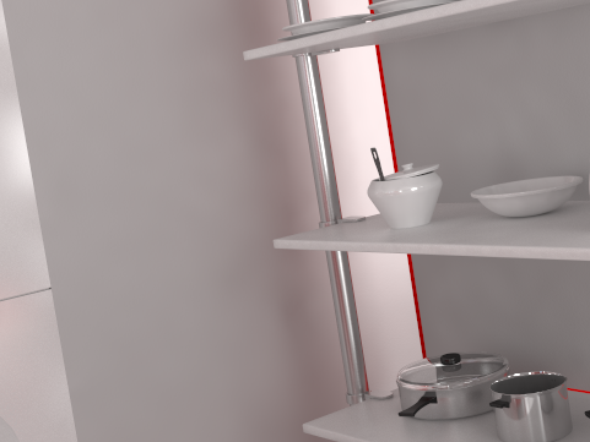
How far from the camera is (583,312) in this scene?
2.84m

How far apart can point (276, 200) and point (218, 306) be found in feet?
1.31

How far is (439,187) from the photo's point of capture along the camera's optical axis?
2713 millimetres

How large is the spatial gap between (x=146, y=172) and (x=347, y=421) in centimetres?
98

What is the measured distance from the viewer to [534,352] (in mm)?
3025

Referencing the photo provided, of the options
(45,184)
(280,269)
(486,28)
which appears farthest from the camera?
(280,269)

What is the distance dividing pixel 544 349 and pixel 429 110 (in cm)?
76

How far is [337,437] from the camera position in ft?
9.37

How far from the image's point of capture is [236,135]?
3.49 metres

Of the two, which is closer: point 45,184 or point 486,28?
point 486,28

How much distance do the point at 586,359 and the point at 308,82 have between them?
3.54ft

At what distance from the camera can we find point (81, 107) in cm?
319

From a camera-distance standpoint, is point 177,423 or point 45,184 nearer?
point 45,184

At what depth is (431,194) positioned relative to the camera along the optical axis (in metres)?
2.69

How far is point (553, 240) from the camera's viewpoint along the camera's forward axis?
85.7 inches

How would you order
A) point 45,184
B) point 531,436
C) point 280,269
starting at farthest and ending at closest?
point 280,269 → point 45,184 → point 531,436

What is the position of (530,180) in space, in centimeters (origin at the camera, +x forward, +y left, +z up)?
(273, -60, 10)

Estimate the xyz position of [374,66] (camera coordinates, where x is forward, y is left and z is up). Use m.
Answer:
(3.80, -0.28, 0.54)

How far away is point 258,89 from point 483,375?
1.26m

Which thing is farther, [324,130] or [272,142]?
[272,142]

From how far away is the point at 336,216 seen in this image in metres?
3.13

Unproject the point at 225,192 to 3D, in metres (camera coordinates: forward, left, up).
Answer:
(3.46, 0.22, 0.09)

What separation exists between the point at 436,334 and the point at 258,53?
1.09m
